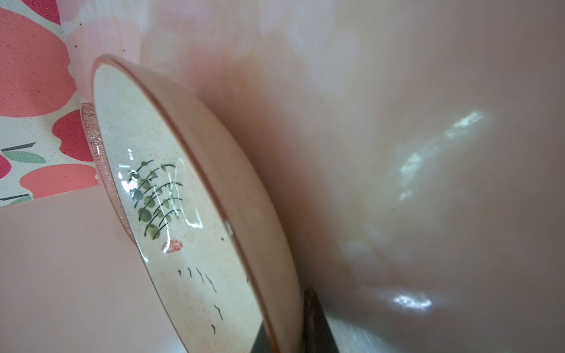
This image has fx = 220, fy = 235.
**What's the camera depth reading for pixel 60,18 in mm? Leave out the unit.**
311

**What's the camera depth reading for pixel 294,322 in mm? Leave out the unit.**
69

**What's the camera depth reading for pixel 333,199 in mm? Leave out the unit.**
75

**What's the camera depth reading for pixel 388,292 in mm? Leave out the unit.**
70

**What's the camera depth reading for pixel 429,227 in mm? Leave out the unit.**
55

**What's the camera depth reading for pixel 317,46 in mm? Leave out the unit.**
62

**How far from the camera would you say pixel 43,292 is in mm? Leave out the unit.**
262

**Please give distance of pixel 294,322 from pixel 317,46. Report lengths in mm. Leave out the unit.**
77

